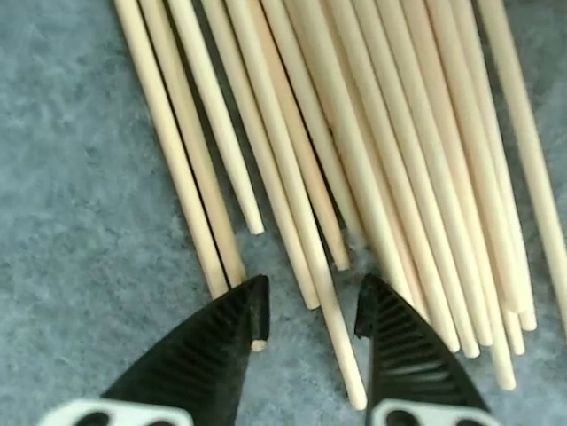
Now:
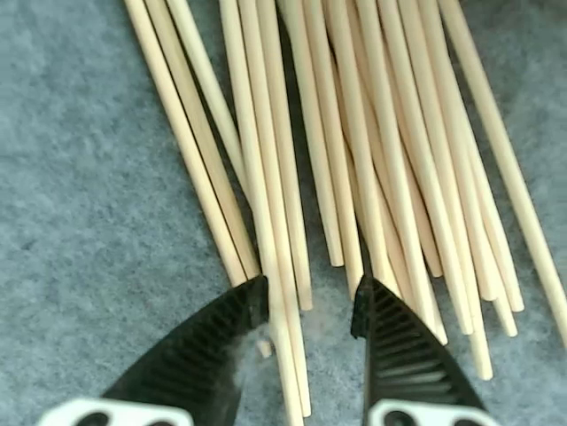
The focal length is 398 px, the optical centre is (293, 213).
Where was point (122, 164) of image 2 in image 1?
[87, 137]
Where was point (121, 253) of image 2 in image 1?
[84, 238]
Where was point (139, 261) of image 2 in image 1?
[105, 248]
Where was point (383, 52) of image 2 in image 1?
[401, 22]
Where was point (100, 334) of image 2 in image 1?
[59, 326]
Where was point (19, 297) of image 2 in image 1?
out of view
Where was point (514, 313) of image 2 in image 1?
[524, 331]
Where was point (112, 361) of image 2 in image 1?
[71, 356]
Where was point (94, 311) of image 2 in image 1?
[52, 302]
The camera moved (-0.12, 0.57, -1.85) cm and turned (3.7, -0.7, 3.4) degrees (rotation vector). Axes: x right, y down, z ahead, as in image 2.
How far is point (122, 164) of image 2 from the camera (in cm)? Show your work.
Same point in image 1: (87, 137)
Lens distortion: small
Corrected for the turn = (87, 137) rotated by (-3.7, 0.7, -3.4) degrees = (92, 176)
Shift in x = 92 - 122 = -30 px
Pixels from centre = 92 - 293 = -201 px
Depth = (focal length · move right - pixels from centre · move ahead) / shift = (398 · (-0.12) - (-201) · (-1.85)) / (-30) = (-47.76 - 371.85) / (-30) = -419.61 / (-30) = 14.0 cm
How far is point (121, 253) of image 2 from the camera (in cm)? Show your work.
Same point in image 1: (84, 238)
Lens distortion: small
Corrected for the turn = (84, 238) rotated by (-3.7, 0.7, -3.4) degrees = (91, 276)
Shift in x = 91 - 121 = -30 px
Pixels from centre = 91 - 293 = -202 px
Depth = (focal length · move right - pixels from centre · move ahead) / shift = (398 · (-0.12) - (-202) · (-1.85)) / (-30) = (-47.76 - 373.7) / (-30) = -421.46 / (-30) = 14.0 cm
